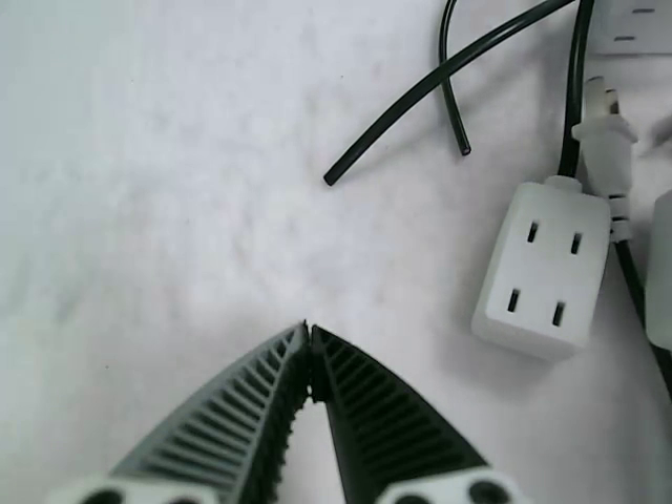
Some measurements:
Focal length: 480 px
> Which is farther away in this picture, the grey plug seen at <604, 132> or the surface at <130, 168>?
The surface at <130, 168>
> How far does the camera sit from the surface at <371, 340>, in cm?
13.7 centimeters
> At what distance from the camera does the surface at <539, 99> appear, in cm?
14.9 centimeters
> So how far away from us is the surface at <656, 54> in this picture, in cm?
14.4 centimeters
> Check whether the distance from the camera to the surface at <172, 348> is below 6 centimeters. Answer yes or no.
No
> camera to the surface at <578, 230> distance pls
(in cm)
12.7 centimeters
> what depth is the surface at <565, 268> at
(in cm)
12.6 centimeters
